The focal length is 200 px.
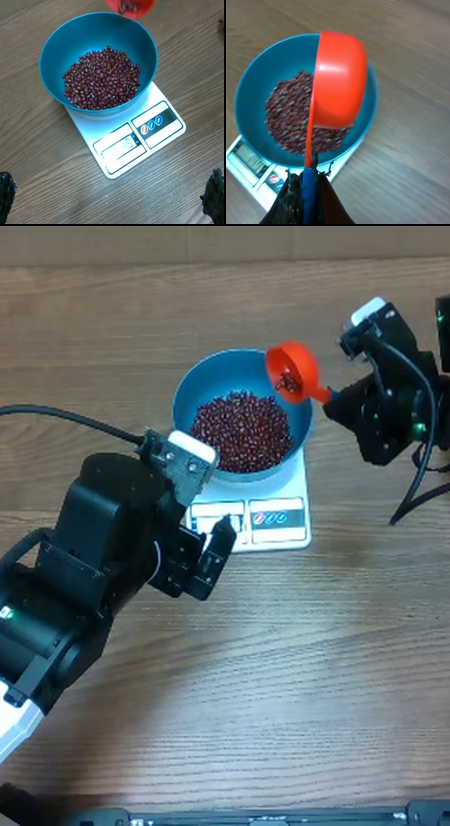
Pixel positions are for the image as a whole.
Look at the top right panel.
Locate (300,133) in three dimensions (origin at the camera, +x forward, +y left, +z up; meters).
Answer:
(0.260, 0.049, -0.029)

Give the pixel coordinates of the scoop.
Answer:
(339,77)

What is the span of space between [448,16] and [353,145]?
324mm

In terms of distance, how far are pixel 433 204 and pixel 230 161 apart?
0.29 m

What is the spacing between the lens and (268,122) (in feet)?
0.88

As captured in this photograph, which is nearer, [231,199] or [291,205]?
[291,205]

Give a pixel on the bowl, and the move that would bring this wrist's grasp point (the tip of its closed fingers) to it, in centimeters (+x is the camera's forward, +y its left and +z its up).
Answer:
(245,103), offset (15.0, 10.6, 4.6)

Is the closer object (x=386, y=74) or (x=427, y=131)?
(x=427, y=131)

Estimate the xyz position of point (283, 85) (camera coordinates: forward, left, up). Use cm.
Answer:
(29.1, 8.1, 3.9)

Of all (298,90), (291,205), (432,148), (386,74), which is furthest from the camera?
(386,74)

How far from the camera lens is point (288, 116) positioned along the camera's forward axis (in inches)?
10.48

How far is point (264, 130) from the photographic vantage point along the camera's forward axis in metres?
0.26

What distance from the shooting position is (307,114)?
0.868 ft

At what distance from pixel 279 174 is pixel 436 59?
30.6cm

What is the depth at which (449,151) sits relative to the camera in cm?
29.9

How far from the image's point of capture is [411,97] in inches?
13.02

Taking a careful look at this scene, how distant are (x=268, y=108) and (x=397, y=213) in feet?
0.73

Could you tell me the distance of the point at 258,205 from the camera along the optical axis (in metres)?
0.28

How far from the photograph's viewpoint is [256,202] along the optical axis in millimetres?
284
